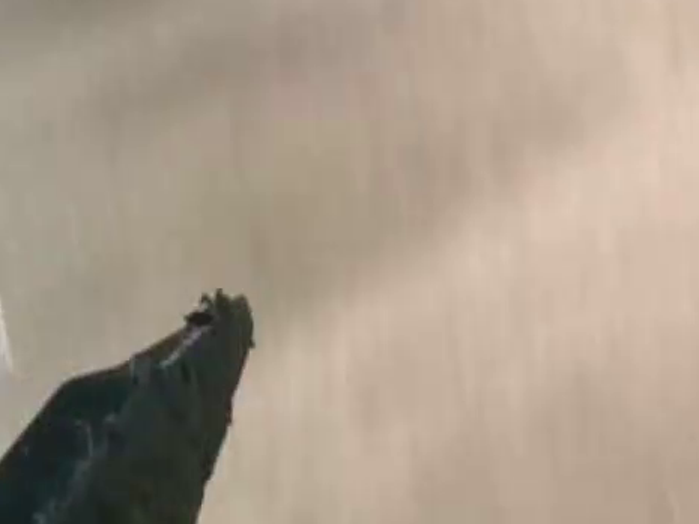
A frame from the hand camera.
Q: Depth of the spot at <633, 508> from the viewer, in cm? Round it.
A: around 32 centimeters
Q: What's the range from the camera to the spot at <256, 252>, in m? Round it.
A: around 0.42 meters
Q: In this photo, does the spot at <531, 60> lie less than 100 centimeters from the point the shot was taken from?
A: yes
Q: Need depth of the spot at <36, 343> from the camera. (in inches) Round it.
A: around 16 inches
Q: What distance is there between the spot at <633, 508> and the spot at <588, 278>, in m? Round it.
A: around 0.10 meters
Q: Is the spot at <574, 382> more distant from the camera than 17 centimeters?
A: yes
